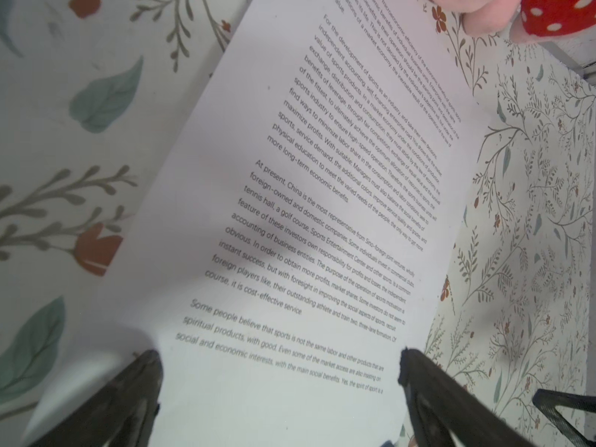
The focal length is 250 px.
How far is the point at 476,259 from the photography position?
0.24m

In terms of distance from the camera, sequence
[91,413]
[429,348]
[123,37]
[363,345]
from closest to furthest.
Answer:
[91,413] < [123,37] < [363,345] < [429,348]

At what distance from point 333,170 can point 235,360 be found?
103mm

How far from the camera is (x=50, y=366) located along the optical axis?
0.256 ft

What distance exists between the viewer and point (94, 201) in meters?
0.08

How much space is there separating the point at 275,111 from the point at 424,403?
0.12m

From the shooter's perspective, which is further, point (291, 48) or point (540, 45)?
point (540, 45)

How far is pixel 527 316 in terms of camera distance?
1.040ft

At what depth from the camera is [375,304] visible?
0.541 ft

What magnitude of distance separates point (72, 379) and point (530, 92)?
0.44m

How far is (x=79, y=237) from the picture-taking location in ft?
0.27

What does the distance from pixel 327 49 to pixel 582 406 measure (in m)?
0.35

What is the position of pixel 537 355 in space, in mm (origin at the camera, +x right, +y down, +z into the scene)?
(308, 158, 340)

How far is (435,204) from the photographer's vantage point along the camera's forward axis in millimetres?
198

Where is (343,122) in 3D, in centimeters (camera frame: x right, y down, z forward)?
(2.5, -5.4, 14.3)

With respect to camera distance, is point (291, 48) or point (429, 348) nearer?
point (291, 48)

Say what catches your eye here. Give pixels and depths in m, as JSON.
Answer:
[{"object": "red dotted dress", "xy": [567, 15], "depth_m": 0.184}]

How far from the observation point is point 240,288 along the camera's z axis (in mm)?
113
